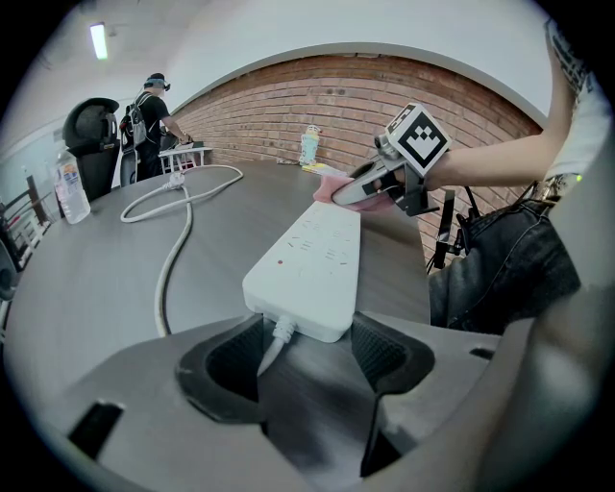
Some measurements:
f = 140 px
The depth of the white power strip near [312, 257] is 5.2 inches.
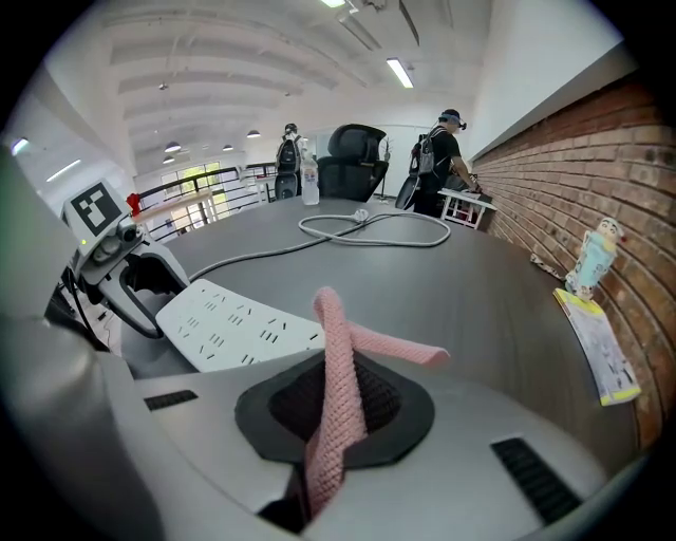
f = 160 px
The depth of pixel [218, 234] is 15.0 inches.
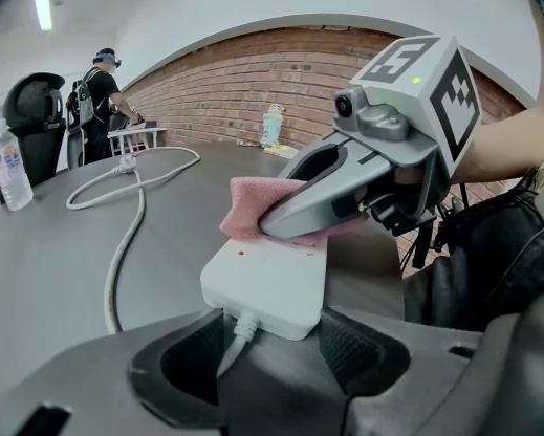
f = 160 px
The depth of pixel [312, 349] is 3.5 inches.
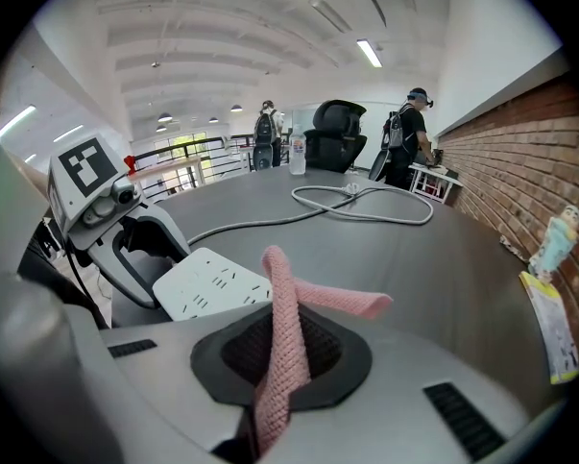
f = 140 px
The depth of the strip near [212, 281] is 5.2 inches.
